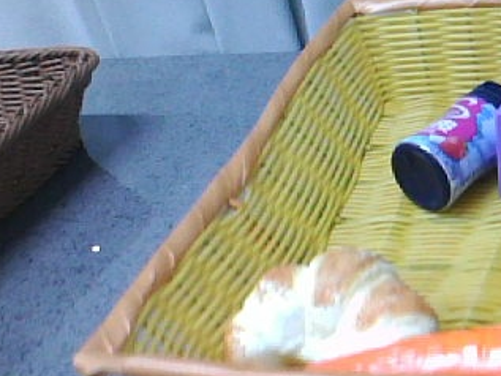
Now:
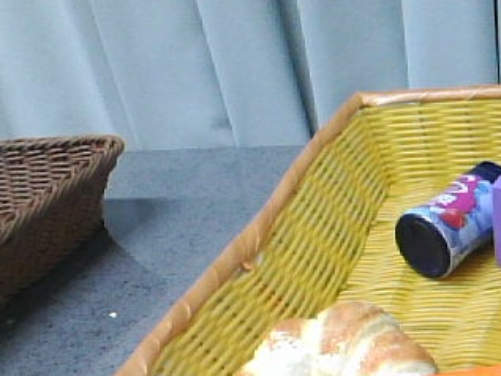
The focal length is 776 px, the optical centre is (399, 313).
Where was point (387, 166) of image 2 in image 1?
[383, 82]
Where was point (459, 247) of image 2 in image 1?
[459, 178]
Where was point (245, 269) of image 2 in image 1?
[232, 206]
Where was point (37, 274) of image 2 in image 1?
[14, 202]
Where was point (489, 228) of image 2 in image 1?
[492, 156]
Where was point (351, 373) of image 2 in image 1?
[347, 326]
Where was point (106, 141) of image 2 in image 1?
[79, 54]
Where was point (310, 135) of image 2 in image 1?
[299, 41]
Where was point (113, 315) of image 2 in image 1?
[95, 249]
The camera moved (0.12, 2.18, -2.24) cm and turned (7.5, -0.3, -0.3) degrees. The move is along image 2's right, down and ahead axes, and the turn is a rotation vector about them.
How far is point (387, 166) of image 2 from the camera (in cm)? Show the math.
In image 1: (383, 82)
Lens distortion: small
Corrected for the turn = (383, 82) rotated by (-7.5, 0.3, 0.3) degrees = (388, 189)
Shift in y = 189 − 166 = 23 px
Pixels from centre = 189 − 313 = -124 px
Depth = (focal length × move down − pixels from centre × move ahead) ÷ shift = (776 × 2.18 − (-124) × (-2.24)) ÷ 23 = (1691.68 − 277.76) ÷ 23 = 1413.92 ÷ 23 = 61.5 cm
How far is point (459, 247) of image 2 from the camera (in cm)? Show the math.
In image 1: (459, 178)
Lens distortion: small
Corrected for the turn = (459, 178) rotated by (-7.5, 0.3, 0.3) degrees = (463, 281)
Shift in y = 281 − 247 = 34 px
Pixels from centre = 281 − 313 = -32 px
Depth = (focal length × move down − pixels from centre × move ahead) ÷ shift = (776 × 2.18 − (-32) × (-2.24)) ÷ 34 = (1691.68 − 71.68) ÷ 34 = 1620 ÷ 34 = 47.6 cm
